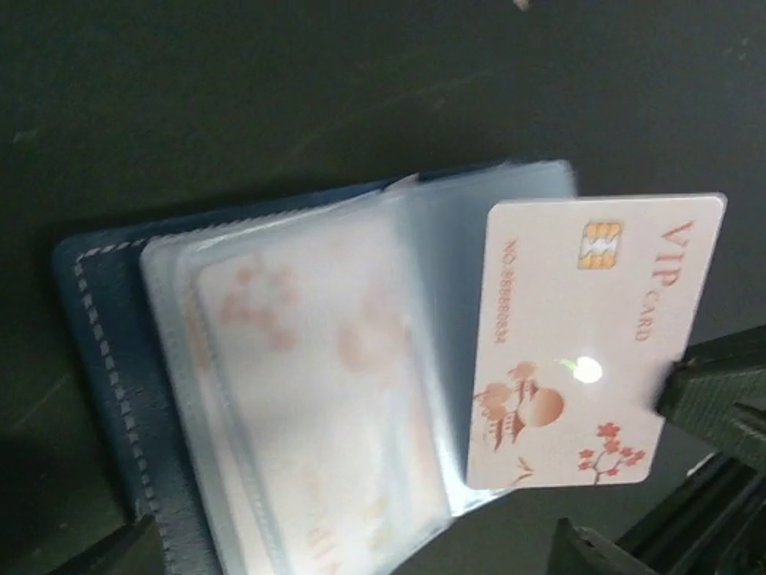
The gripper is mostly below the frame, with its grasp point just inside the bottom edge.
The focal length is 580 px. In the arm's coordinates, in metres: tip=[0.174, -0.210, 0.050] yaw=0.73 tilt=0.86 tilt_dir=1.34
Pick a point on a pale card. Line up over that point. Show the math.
Pale card: pixel (592, 282)
Where the gripper would land: (243, 514)
Gap right in the picture ≈ 0.069 m
Gap up in the picture ≈ 0.051 m
Picture right, in the arm's axes = (cos(yaw), sin(yaw)) = (cos(0.73), sin(0.73)) = (0.745, 0.667)
Picture up, in the arm's axes = (-sin(yaw), cos(yaw)) = (-0.667, 0.745)
Move = gap right × picture right + gap up × picture up = 0.069 × (0.745, 0.667) + 0.051 × (-0.667, 0.745) = (0.017, 0.084) m
Target = tip + move = (0.174, -0.210) + (0.017, 0.084) = (0.191, -0.126) m
Length of the move = √(0.017² + 0.084²) = 0.086 m
Lined up already (within 0.02 m)? 0.086 ≥ 0.02, so no
